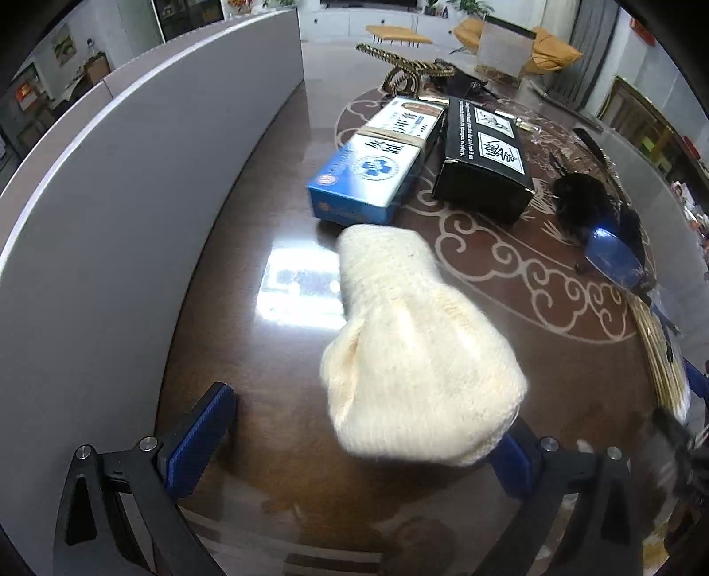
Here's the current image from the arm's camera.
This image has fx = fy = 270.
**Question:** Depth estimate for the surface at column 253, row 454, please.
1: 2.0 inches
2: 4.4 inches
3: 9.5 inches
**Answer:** 2

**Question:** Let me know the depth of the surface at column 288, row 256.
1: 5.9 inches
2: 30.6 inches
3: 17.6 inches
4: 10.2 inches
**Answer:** 1

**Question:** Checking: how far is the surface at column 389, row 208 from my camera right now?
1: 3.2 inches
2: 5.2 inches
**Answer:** 2

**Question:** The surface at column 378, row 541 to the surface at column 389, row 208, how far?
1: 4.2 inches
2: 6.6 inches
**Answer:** 2

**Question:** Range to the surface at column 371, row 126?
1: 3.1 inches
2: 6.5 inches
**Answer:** 2

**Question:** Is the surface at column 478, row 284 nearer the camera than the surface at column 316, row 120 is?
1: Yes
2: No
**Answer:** 1

